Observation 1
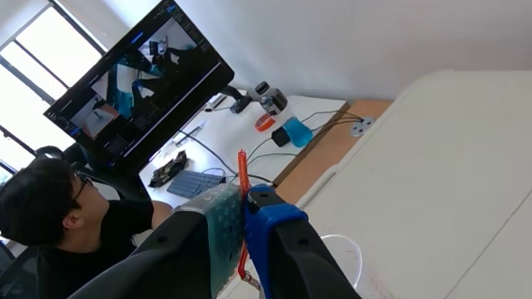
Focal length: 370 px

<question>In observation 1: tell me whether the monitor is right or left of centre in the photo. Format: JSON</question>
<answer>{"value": "left"}</answer>
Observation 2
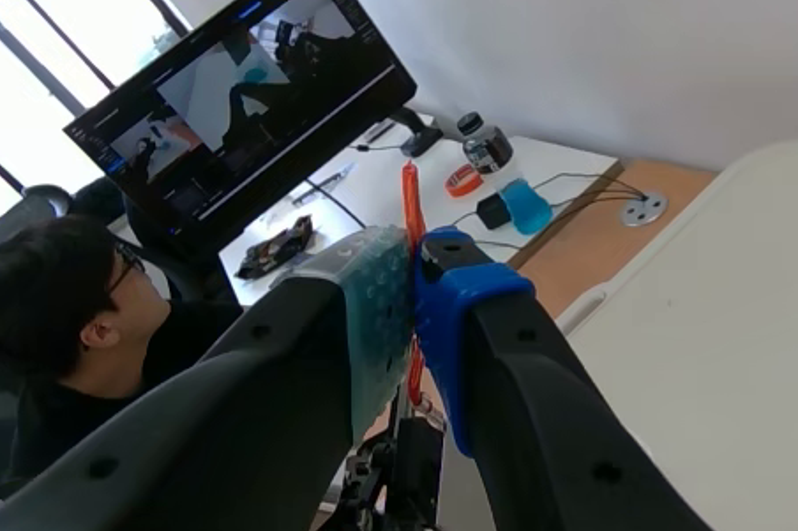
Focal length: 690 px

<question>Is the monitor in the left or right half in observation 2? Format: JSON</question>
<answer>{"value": "left"}</answer>
